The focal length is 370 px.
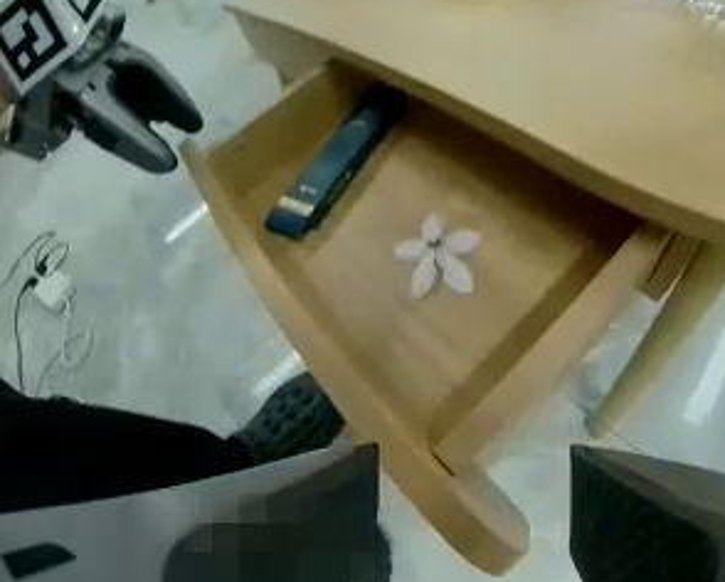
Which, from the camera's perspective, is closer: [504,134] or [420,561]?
[504,134]

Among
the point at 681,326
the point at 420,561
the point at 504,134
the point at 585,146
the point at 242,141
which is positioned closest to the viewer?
the point at 585,146

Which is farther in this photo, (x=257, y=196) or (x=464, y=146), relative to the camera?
(x=257, y=196)

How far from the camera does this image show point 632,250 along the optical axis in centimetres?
14.7

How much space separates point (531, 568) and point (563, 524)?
7.4cm

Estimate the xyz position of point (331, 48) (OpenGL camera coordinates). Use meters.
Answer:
(-0.035, 0.198, -0.281)

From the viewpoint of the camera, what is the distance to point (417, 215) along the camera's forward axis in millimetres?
284

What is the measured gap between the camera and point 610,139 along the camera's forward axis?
0.466 ft

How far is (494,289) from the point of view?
231 millimetres

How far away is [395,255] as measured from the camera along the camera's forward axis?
27.4 cm

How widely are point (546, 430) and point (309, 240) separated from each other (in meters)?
0.419

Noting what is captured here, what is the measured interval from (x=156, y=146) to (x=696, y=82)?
15.36 inches

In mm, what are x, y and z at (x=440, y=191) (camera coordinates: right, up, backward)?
(60, 80, -287)

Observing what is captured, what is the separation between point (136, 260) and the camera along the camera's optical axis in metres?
0.939

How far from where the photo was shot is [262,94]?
1.257 m

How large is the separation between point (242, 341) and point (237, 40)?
5.679ft

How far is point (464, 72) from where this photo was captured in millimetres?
201

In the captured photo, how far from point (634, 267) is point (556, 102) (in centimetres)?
9.9

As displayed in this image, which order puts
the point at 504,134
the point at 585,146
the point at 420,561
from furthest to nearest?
1. the point at 420,561
2. the point at 504,134
3. the point at 585,146

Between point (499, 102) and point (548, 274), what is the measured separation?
0.374ft

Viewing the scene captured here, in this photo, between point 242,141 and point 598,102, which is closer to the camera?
point 598,102

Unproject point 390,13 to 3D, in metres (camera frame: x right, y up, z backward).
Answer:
(0.012, 0.245, -0.286)

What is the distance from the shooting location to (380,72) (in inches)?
9.51
